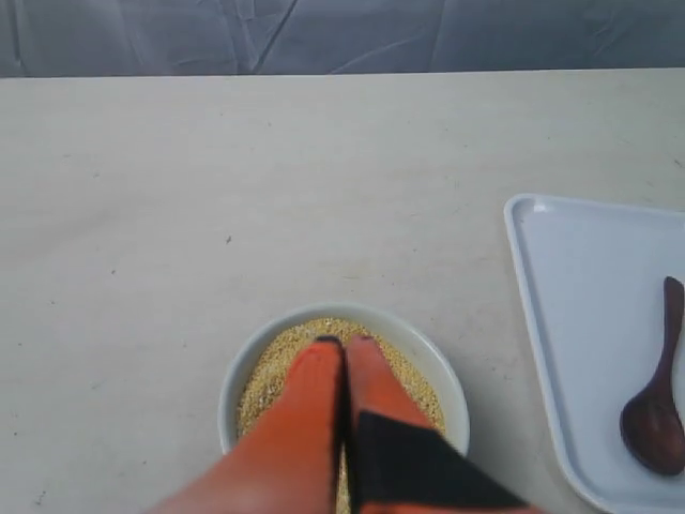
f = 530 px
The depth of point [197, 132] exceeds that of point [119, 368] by 16.0 centimeters.
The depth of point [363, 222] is 43.5 centimeters.
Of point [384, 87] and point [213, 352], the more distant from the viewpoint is point [384, 87].
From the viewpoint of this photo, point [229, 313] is 36.4 centimeters away.
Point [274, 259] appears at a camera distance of 40.0 centimeters.
